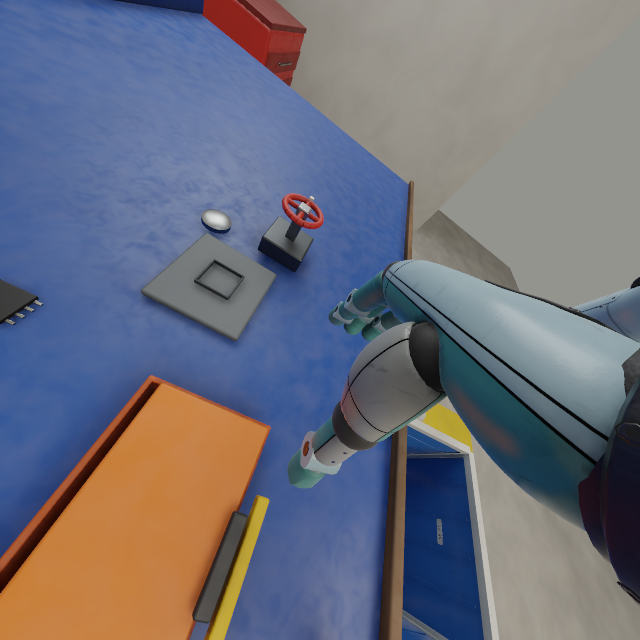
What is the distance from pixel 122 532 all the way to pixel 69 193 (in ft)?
1.809

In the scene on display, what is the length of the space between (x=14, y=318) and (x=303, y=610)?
554 millimetres

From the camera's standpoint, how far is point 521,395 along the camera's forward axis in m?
0.051

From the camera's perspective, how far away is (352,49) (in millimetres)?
2141

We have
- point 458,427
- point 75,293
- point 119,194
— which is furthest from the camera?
point 458,427

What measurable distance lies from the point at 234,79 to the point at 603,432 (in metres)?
1.446

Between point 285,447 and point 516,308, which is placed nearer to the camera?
point 516,308

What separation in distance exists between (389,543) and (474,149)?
3.356 meters

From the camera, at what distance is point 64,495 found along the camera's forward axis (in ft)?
0.751

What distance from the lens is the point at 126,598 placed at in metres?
0.204

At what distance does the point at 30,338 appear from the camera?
1.008 feet

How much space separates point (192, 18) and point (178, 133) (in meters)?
0.983

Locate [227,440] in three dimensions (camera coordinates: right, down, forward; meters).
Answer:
(-0.119, 0.155, 0.295)

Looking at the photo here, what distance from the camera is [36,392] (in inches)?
11.30

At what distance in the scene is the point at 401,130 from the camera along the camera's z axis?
8.110 ft

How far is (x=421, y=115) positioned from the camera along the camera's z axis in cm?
234.5

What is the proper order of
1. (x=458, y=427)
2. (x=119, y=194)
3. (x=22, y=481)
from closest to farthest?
(x=22, y=481)
(x=119, y=194)
(x=458, y=427)

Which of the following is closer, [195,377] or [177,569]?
[177,569]

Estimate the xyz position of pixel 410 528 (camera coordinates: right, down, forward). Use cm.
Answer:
(31.7, 73.1, 80.4)

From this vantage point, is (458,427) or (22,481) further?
(458,427)

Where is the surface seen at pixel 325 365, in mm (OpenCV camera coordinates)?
(12, 101, 509)

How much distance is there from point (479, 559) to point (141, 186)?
1.237 m

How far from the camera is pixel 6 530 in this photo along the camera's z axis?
0.233 m
